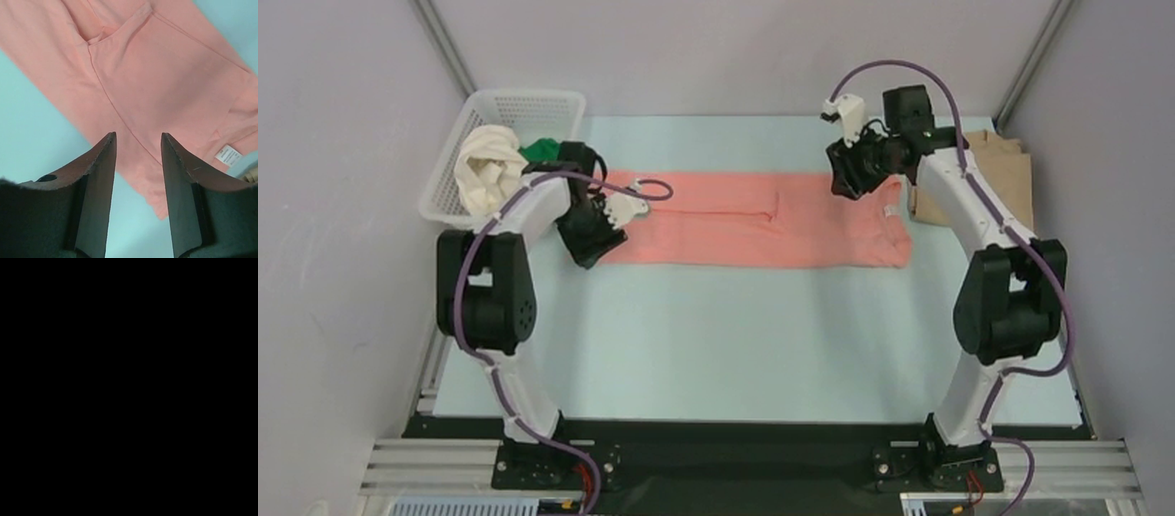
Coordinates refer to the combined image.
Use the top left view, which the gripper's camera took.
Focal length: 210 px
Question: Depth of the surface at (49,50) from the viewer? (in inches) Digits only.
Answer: 11.4

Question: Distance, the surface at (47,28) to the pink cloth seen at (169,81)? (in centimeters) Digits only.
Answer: 17.6

